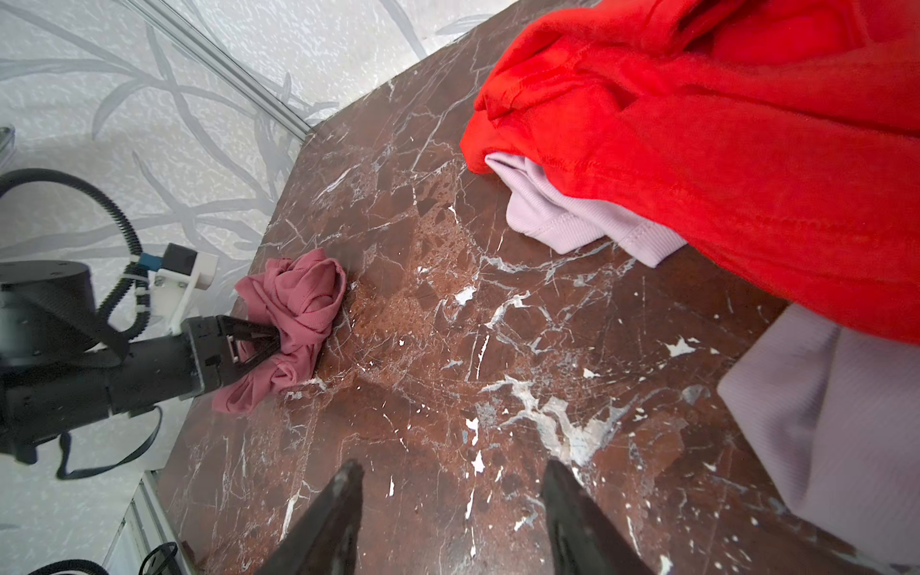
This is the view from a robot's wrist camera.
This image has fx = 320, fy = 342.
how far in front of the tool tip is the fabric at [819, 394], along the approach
4.0 cm
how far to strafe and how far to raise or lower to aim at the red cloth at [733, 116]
right 10.6 cm, up 8.7 cm
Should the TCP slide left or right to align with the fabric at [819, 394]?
right
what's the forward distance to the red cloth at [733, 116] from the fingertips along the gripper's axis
6.9 cm
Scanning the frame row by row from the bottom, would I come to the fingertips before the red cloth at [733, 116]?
yes
